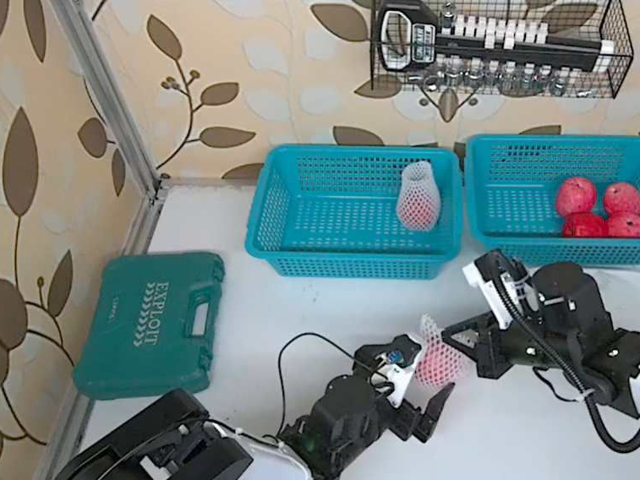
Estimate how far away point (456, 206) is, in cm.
106.2
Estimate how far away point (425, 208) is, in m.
1.11
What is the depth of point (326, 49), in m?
1.03
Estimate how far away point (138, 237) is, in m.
1.22
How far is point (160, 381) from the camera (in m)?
0.92
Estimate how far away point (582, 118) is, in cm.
114.7
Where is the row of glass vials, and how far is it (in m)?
(451, 75), 0.902 m
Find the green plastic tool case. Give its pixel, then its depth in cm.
(152, 331), 96.3 cm
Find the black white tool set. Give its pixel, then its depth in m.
(415, 35), 0.851 m
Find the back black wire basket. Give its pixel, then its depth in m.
(468, 24), 0.826 m
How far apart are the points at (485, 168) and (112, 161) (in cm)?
70.0
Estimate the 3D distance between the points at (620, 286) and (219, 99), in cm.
77.1
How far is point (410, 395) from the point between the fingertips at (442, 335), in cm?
9.4
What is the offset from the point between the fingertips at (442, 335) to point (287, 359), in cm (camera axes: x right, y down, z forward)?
-19.3, 1.9, -7.2
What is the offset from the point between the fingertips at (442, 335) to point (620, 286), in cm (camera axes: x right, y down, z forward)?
30.3, -5.1, 19.5
